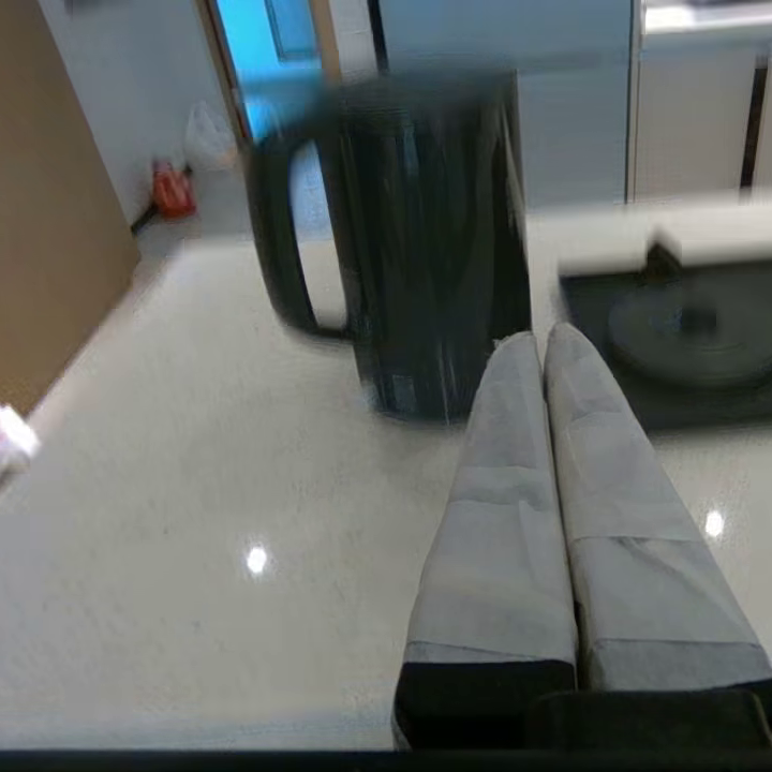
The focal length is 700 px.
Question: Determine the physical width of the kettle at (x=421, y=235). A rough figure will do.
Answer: 17 cm

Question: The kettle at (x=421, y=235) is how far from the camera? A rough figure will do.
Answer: 43 cm

